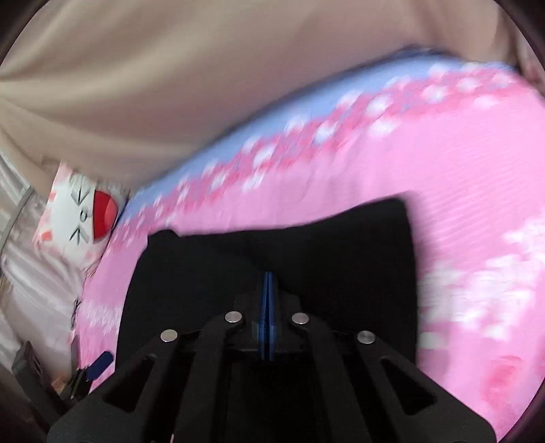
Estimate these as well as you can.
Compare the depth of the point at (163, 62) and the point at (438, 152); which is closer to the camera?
the point at (438, 152)
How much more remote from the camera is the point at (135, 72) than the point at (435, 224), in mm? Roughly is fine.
91 mm
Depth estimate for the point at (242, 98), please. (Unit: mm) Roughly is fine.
320 mm
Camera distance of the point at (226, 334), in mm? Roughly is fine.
67 mm
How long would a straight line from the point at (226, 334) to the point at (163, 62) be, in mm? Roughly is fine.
356 mm
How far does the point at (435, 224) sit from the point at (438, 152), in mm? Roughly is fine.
92 mm
